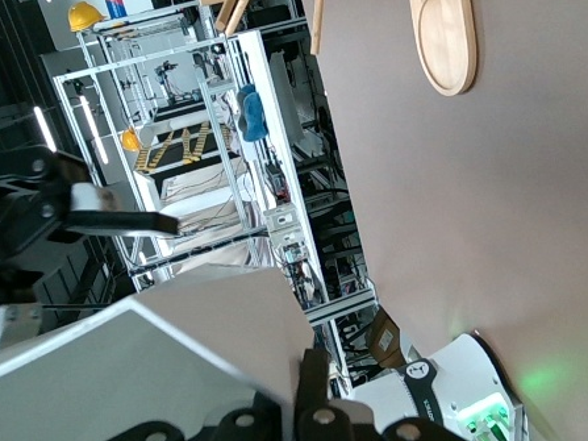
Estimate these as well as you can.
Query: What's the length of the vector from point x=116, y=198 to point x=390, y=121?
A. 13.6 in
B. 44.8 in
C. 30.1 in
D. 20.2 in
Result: C. 30.1 in
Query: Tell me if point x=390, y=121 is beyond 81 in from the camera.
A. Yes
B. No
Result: B. No
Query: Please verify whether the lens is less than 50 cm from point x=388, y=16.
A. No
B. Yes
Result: A. No
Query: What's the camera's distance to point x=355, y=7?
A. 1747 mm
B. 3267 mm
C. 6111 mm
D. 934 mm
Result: D. 934 mm
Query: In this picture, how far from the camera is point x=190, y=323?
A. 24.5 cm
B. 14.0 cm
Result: B. 14.0 cm
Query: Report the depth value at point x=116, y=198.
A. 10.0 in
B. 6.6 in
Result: A. 10.0 in
